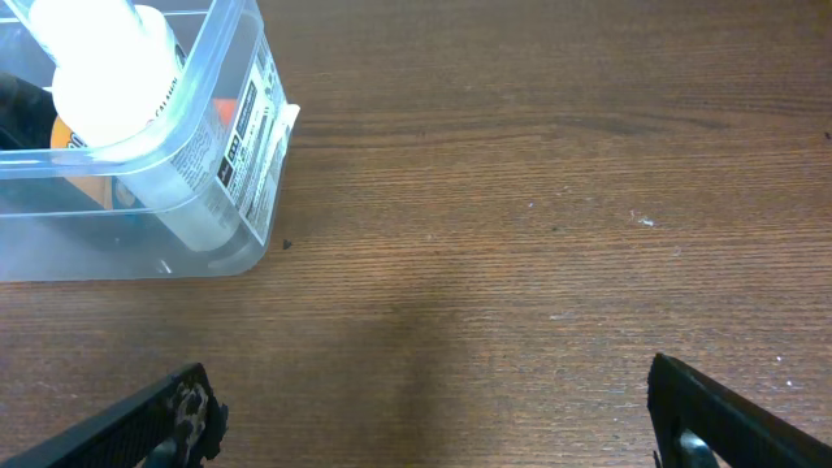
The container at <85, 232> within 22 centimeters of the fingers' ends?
yes
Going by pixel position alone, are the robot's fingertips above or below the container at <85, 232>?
below
